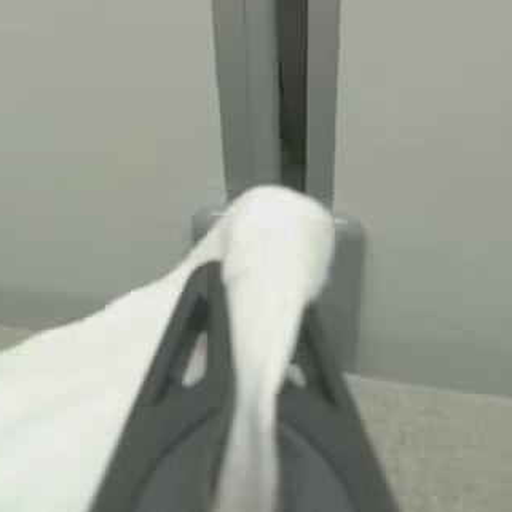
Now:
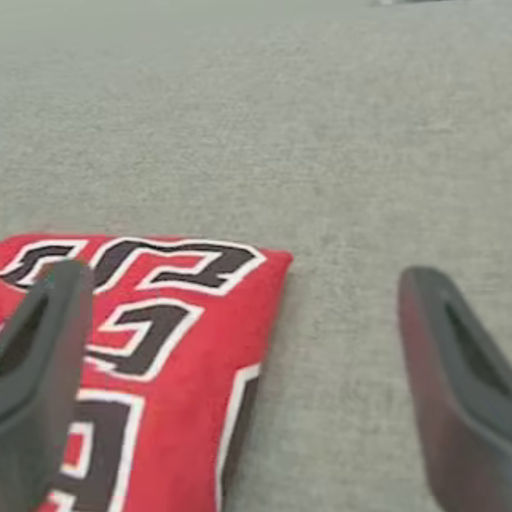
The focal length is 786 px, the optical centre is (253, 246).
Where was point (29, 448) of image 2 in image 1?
out of view
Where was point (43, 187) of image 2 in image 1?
out of view
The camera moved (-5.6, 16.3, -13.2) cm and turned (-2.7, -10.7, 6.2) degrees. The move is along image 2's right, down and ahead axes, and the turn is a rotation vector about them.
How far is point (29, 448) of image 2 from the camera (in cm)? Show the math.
Match in image 1: out of view, so can't triangulate
Depth ≈ 8.1 cm
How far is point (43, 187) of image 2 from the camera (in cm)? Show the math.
Match in image 1: out of view, so can't triangulate
Depth ≈ 28.2 cm
